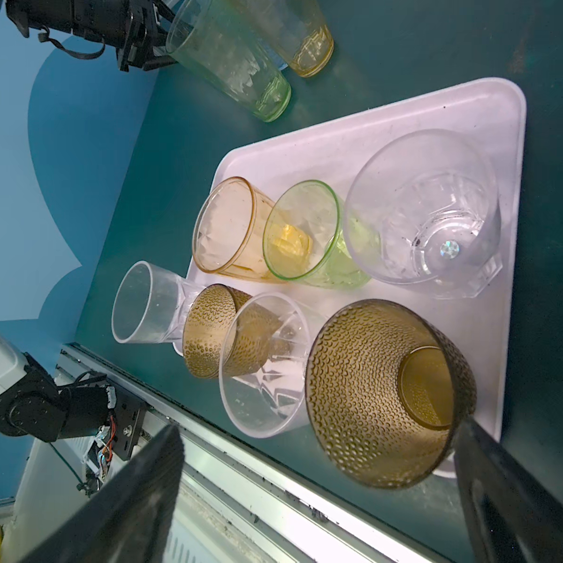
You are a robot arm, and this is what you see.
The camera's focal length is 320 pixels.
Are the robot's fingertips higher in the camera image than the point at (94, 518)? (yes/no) Yes.
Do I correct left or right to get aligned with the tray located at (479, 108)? For the tray located at (479, 108), it's right.
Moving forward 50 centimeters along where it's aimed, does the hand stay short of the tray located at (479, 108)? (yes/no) no
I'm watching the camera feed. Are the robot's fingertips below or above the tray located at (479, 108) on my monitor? The robot's fingertips appear below the tray located at (479, 108) in the camera image.
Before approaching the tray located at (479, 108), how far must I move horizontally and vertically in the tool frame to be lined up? You'd move 13.8 centimeters right and 7.4 centimeters up.
